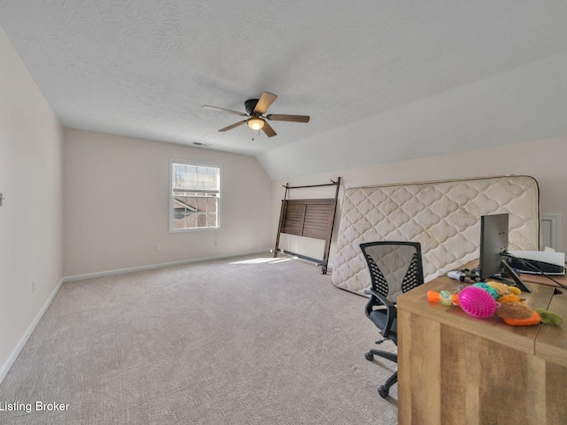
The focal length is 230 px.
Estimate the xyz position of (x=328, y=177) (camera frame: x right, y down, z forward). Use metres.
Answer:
(0.93, -0.73, 4.91)

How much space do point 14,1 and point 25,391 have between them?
256 cm

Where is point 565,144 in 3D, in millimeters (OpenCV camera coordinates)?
(2889, -698, 2480)

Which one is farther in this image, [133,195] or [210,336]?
[133,195]

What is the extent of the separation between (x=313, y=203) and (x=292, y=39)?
364 centimetres

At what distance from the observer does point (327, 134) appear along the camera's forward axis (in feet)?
13.1

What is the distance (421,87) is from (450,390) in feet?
8.58

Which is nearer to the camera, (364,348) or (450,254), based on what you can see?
(364,348)

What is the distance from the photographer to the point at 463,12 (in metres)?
1.53

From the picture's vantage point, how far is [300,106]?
2.97 meters

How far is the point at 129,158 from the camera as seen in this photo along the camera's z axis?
13.8ft

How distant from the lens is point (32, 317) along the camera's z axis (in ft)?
7.44

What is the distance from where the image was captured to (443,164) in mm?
3310

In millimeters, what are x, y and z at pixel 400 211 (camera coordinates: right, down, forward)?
(1676, -17, 3418)

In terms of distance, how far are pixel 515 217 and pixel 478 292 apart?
2.34 m

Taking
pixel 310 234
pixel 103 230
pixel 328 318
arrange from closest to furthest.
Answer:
pixel 328 318 → pixel 103 230 → pixel 310 234

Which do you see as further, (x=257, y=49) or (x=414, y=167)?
(x=414, y=167)

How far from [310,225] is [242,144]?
87.7 inches

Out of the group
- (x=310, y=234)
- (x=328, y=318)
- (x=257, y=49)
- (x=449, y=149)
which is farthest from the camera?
(x=310, y=234)

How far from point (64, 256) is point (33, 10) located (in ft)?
11.7

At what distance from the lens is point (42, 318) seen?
250 cm

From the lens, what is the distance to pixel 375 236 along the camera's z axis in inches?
140

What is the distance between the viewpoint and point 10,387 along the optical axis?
1564 mm
